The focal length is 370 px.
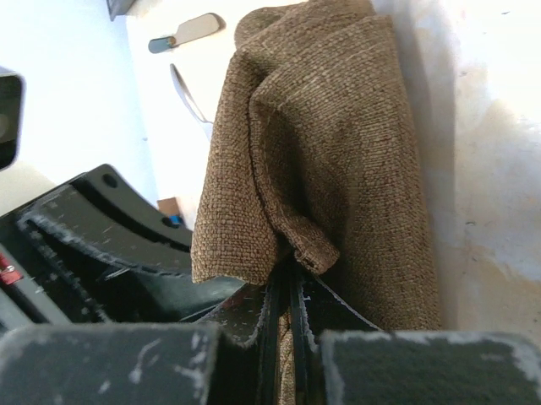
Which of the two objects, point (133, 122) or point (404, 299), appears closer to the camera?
point (404, 299)

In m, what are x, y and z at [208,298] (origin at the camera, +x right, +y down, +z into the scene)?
(-0.026, 0.040, 0.156)

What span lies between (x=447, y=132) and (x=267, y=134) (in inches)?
2.03

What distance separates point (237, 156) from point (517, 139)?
7.3cm

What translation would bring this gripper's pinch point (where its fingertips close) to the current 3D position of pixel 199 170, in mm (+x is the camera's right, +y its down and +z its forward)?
(-73, -51, 203)

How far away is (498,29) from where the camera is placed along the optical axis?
7.8 cm

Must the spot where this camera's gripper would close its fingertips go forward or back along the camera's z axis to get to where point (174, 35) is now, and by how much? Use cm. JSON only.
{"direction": "forward", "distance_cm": 16.4}

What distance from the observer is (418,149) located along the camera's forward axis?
10.6 cm

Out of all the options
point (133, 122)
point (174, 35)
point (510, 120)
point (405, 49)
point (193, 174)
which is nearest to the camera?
point (510, 120)

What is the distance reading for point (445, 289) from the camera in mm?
108

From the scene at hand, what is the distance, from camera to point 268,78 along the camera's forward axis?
0.108 m

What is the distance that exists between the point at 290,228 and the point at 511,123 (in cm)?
6.5

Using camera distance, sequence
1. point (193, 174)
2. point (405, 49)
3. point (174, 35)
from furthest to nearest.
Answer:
point (193, 174), point (174, 35), point (405, 49)

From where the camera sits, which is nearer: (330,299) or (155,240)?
(330,299)

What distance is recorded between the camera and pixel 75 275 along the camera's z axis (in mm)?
143

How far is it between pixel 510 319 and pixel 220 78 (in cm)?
21.7

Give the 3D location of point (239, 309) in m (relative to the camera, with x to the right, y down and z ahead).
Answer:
(-0.007, 0.025, 0.086)

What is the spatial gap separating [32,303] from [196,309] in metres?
0.059

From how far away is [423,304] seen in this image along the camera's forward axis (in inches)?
4.07

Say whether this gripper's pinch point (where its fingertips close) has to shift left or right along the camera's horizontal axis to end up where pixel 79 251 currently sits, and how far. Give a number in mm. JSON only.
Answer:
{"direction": "left", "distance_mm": 81}

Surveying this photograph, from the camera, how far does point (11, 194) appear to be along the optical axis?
0.509 feet

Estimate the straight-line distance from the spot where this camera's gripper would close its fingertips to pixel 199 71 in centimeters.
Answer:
19.1

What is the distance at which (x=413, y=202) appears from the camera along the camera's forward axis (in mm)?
100

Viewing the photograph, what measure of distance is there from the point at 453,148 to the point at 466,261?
0.105 ft

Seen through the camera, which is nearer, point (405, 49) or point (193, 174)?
point (405, 49)

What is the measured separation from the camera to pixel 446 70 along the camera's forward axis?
0.092 m

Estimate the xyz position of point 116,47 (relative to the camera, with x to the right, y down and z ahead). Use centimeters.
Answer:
(-24.1, -24.4, 59.2)
